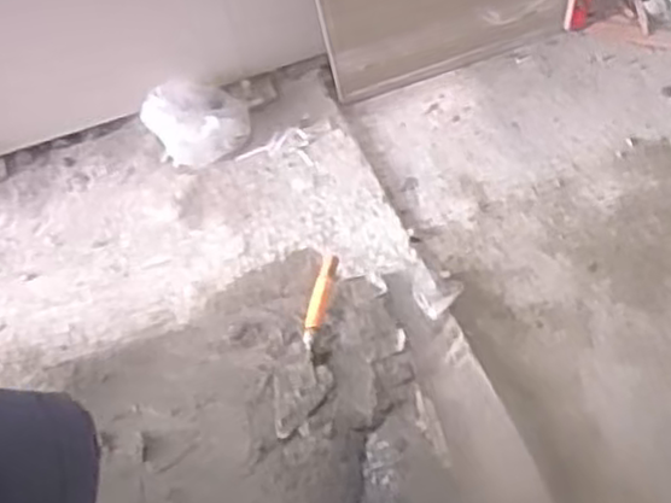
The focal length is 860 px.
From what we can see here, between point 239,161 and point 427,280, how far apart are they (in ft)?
1.847

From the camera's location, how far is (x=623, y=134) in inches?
75.36

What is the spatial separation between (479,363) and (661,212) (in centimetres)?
55.0

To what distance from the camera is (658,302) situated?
5.403 ft

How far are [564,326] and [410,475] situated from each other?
1.380ft

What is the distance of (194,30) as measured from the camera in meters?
1.994

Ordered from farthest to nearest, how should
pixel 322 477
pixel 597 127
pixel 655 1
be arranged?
pixel 655 1 → pixel 597 127 → pixel 322 477

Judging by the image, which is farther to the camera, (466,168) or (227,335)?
(466,168)

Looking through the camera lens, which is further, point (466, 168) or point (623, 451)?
point (466, 168)

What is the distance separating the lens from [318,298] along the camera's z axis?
1637 mm

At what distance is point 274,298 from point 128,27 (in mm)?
702

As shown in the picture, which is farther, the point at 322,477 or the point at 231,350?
the point at 231,350

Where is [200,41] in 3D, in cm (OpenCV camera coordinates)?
(-30.1, -48.2, 201.4)

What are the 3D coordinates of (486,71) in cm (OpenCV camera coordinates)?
(37.9, -45.1, 210.1)

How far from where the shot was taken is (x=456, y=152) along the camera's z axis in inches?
78.95

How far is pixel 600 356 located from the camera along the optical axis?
158.1 cm

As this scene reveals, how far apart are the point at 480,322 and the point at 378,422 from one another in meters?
0.297

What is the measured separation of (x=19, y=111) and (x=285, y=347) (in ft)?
2.661

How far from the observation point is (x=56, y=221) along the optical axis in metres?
1.997

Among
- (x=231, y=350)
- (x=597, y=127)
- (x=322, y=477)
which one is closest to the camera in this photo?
(x=322, y=477)

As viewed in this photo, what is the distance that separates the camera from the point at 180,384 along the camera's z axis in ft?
5.443

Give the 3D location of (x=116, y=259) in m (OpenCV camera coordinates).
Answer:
(-0.443, 0.015, 1.878)

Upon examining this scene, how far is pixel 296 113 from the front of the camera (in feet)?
6.911
